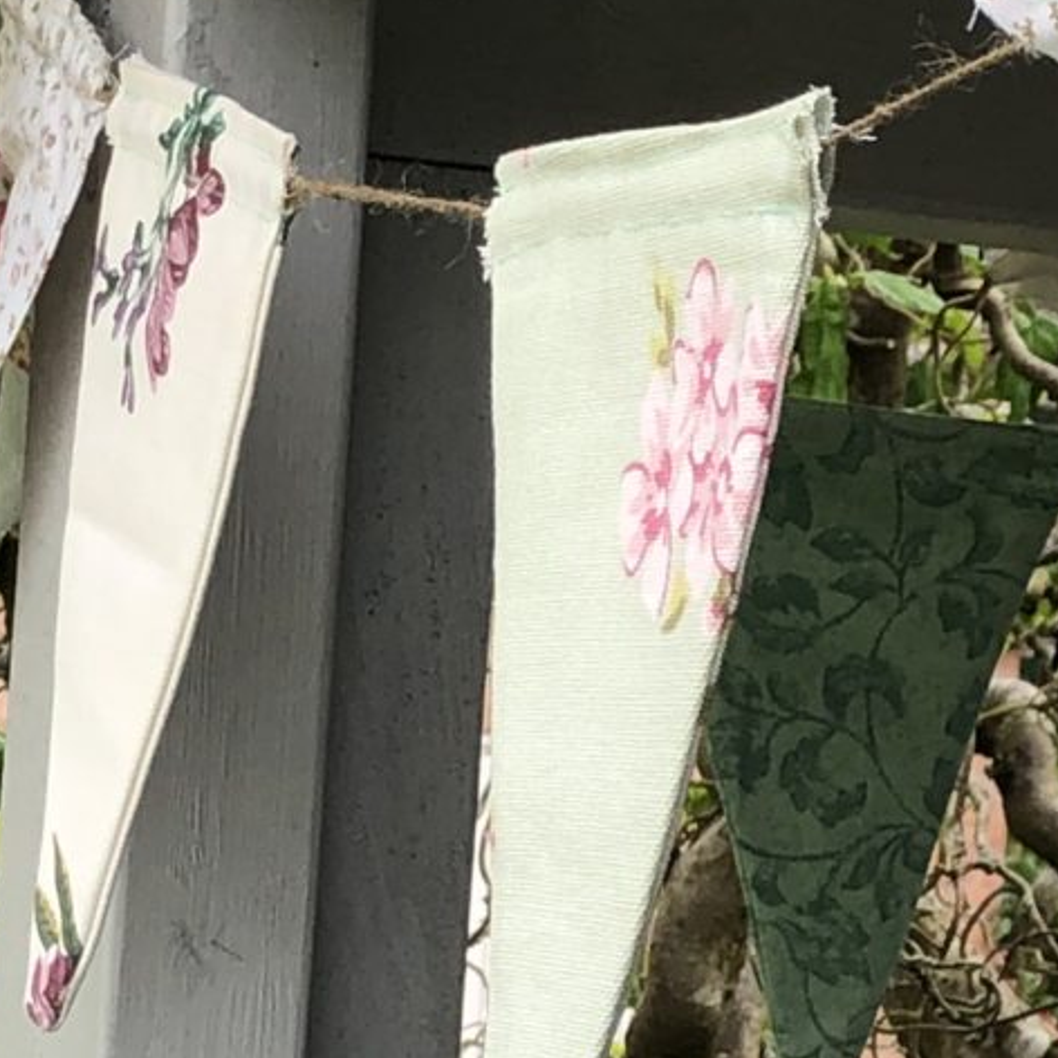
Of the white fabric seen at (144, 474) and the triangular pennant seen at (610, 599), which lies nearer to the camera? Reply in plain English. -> The closer one is the triangular pennant.
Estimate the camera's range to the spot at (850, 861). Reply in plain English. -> Approximately 1.421 m.
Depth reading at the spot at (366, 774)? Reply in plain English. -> About 1.160 m from the camera.
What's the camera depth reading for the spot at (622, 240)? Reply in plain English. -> Its depth is about 0.891 m.
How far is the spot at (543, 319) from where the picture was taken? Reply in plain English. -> It's roughly 0.914 m from the lens.
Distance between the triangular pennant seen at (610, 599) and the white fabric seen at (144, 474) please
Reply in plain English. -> Just about 0.171 m.
